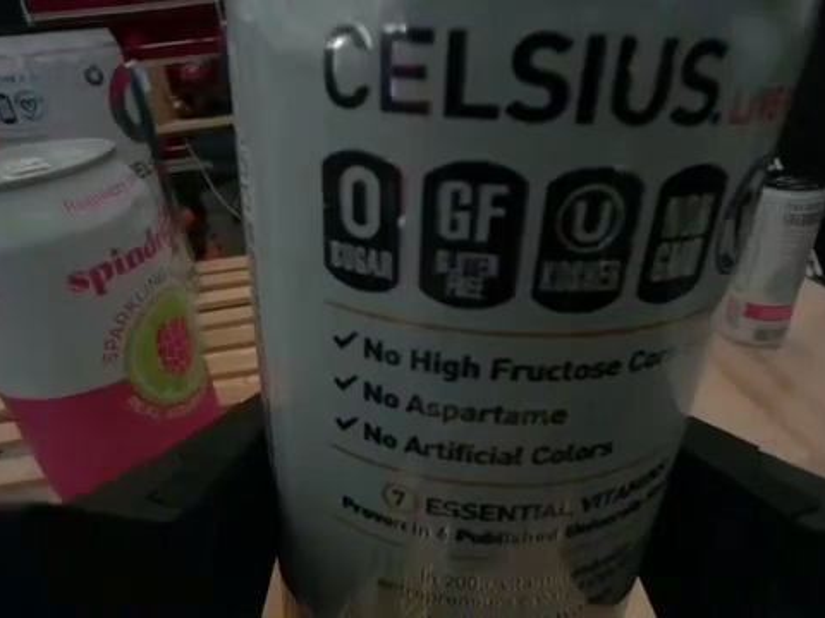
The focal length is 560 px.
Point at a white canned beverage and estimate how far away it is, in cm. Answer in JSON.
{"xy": [758, 306], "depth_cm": 50.7}
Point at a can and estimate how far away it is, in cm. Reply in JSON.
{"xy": [499, 174], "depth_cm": 4.7}
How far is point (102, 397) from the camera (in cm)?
17.4
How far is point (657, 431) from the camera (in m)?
0.063
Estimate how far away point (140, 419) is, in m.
0.183
